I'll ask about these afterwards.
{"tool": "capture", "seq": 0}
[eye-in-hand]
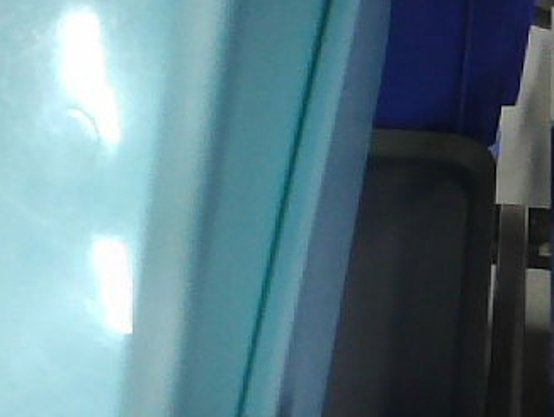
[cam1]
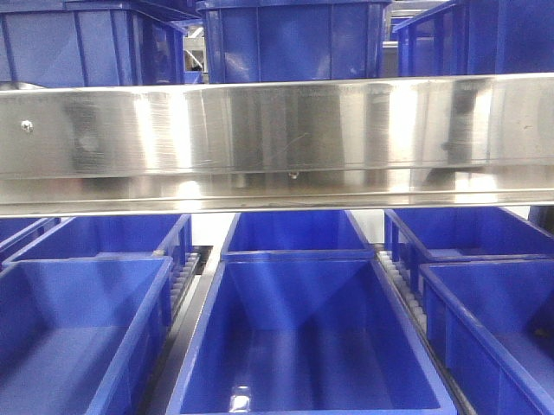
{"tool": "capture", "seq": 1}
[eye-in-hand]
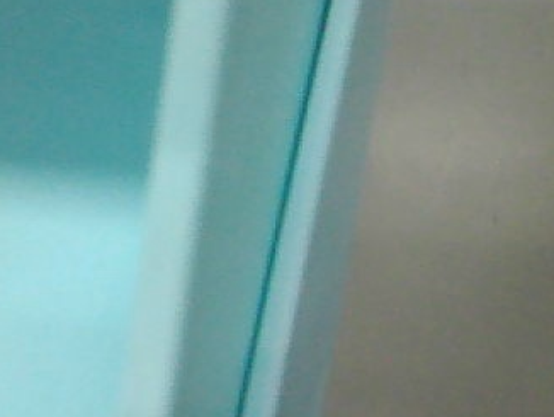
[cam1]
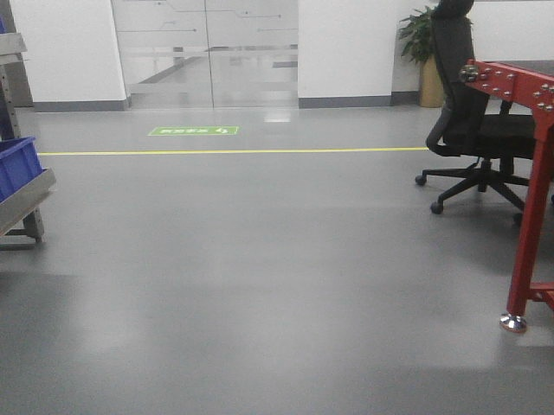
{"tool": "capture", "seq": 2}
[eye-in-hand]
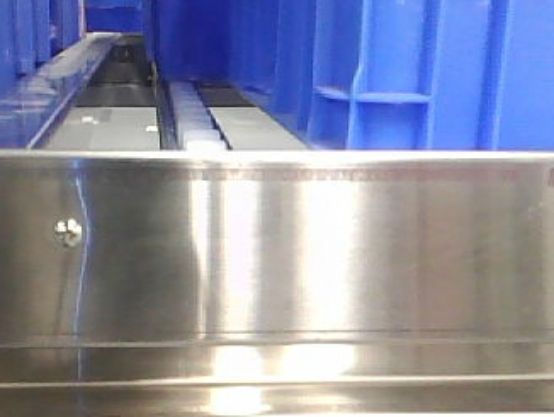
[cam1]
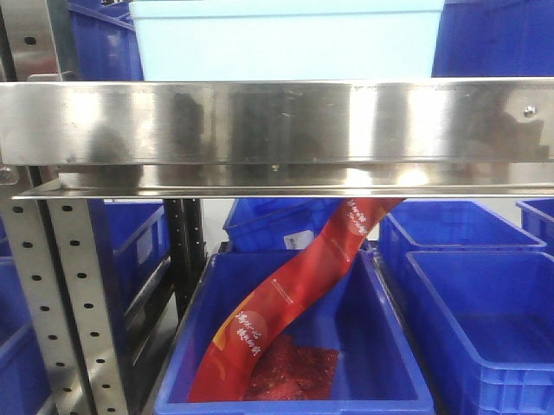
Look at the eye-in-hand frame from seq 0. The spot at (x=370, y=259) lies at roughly 47.9 centimetres from the camera.
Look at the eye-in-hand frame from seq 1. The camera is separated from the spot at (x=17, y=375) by 20.6 centimetres.
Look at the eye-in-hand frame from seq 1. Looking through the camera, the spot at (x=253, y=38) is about 8.2 centimetres away.
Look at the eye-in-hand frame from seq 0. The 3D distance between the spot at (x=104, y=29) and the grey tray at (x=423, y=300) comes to 31.9 centimetres.
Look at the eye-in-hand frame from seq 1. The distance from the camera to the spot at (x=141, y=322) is 7.1 centimetres.
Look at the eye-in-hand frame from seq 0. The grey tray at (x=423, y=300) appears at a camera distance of 46.0 centimetres.
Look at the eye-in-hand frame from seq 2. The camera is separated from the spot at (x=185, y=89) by 69.8 centimetres.
